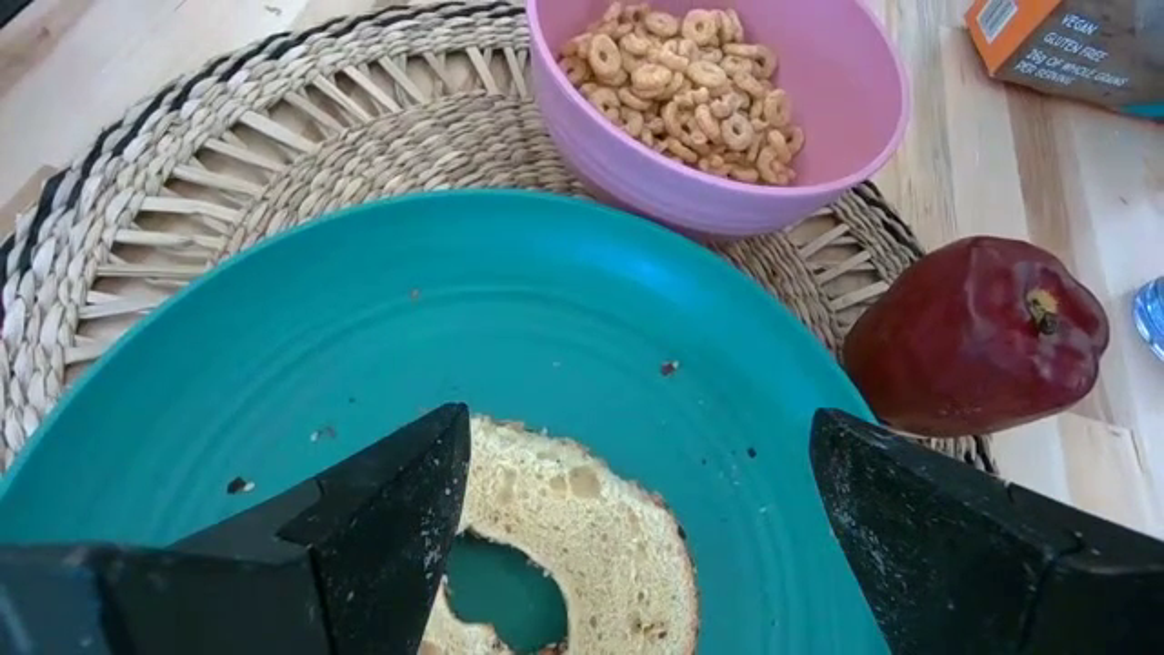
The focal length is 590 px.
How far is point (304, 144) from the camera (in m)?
0.25
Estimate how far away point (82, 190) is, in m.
0.22
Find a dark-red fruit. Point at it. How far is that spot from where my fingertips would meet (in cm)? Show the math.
Where the fingertips would meet: at (646, 430), depth ≈ 10.9 cm
Dark-red fruit: at (973, 337), depth ≈ 18.0 cm
Forward = object depth - fingertip depth = 18.0 - 10.9 = 7.1 cm
Right of the fingertips ≈ 10.8 cm
Down from the fingertips ≈ -1.6 cm
Straight-line distance = √(forward² + right² + down²) = √(7.1² + 10.8² + (-1.6)²) = 13.0 cm
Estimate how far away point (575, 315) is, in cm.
22.2
